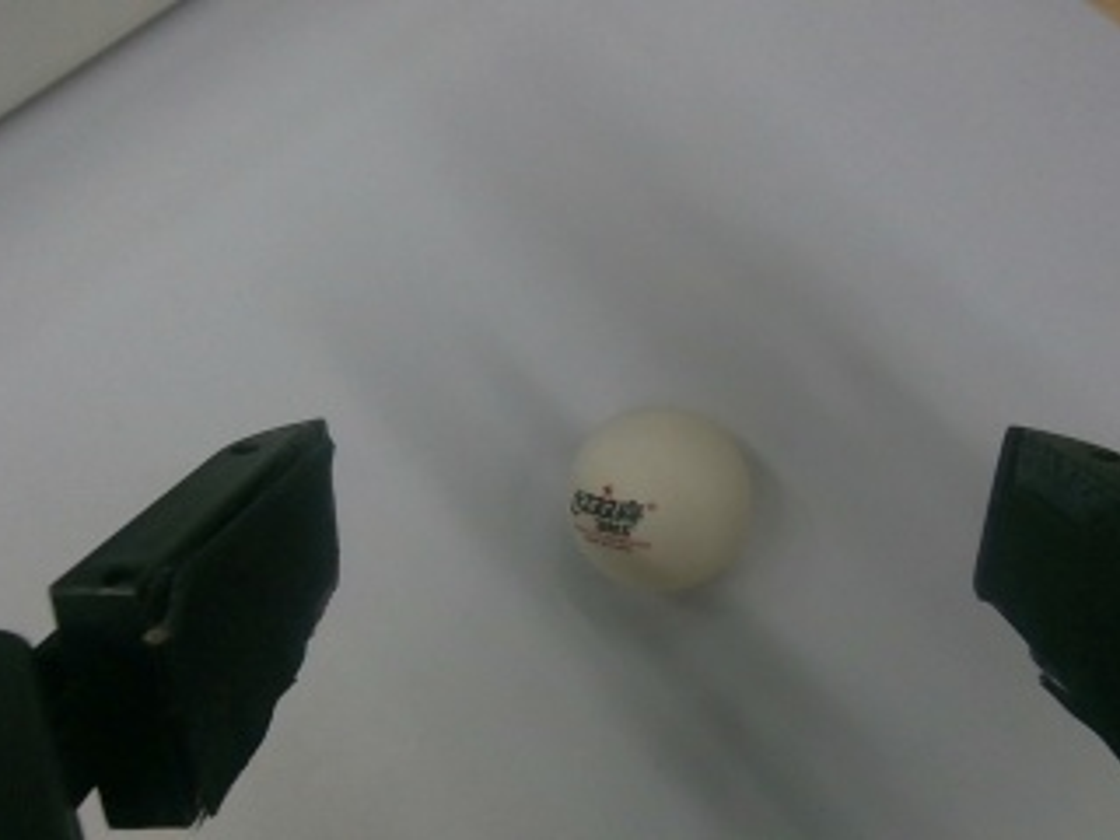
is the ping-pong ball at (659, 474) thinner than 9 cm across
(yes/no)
Yes.
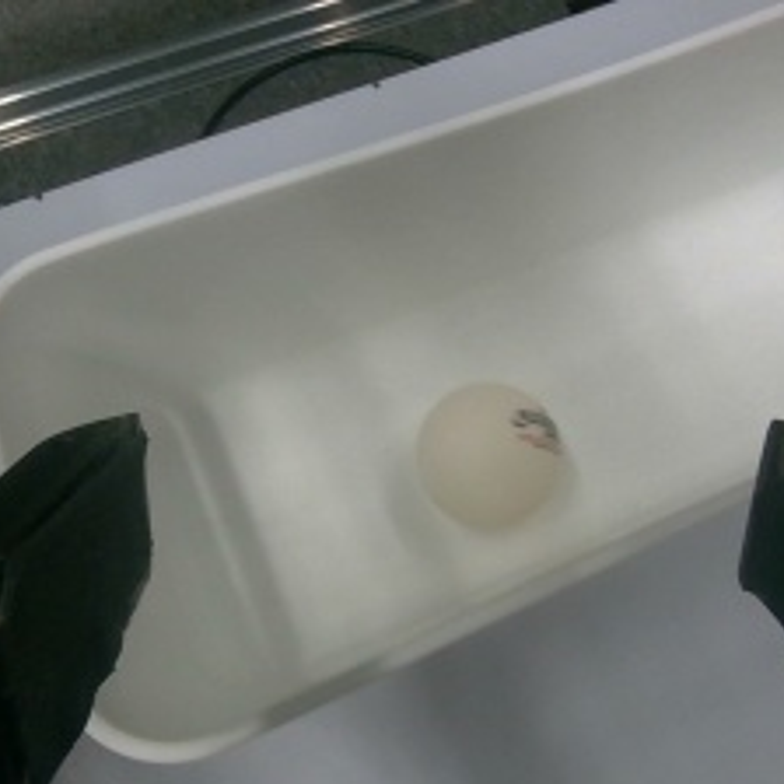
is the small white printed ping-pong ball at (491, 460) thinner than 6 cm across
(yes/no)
Yes.
